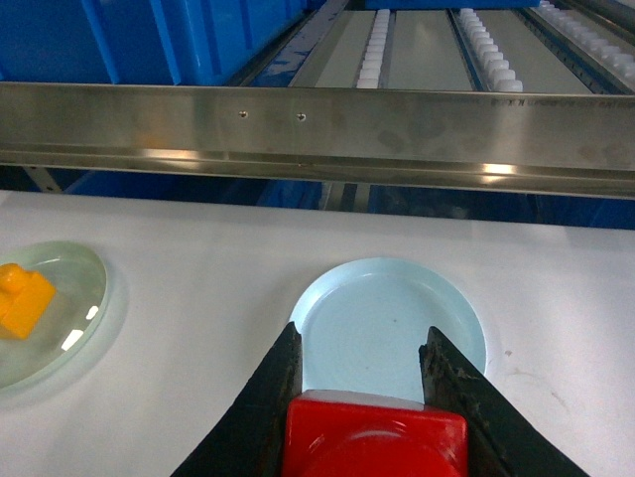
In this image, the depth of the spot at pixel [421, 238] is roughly 48cm.
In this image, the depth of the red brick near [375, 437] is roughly 7cm.
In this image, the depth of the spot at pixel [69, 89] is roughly 39cm.
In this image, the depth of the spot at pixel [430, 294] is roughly 41cm.
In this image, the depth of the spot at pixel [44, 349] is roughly 39cm.
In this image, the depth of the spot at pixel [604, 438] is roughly 32cm.
